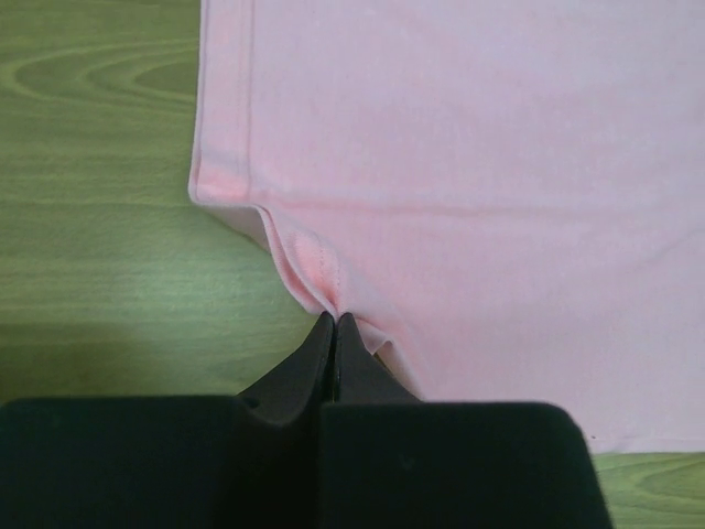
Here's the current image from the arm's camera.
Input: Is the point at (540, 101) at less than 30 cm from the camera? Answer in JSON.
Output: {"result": true}
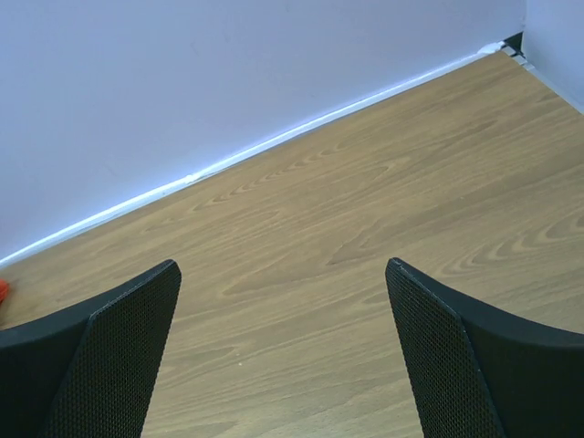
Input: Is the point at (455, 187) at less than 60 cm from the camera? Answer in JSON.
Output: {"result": true}
